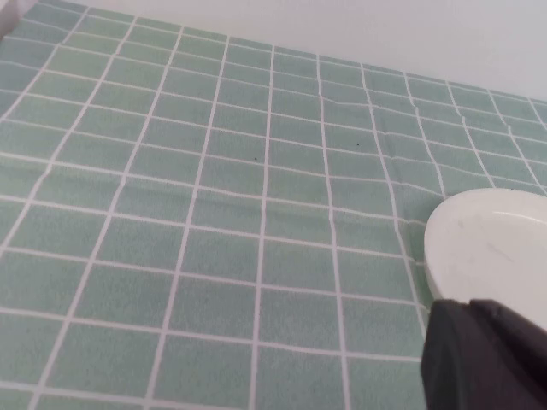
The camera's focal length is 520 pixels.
Locate the white plate and estimate the distance from the camera (metres).
(492, 248), 0.473 m
What's the camera depth reading for the point at (27, 251)?
The point at (27, 251) sits 0.383 m from the camera.
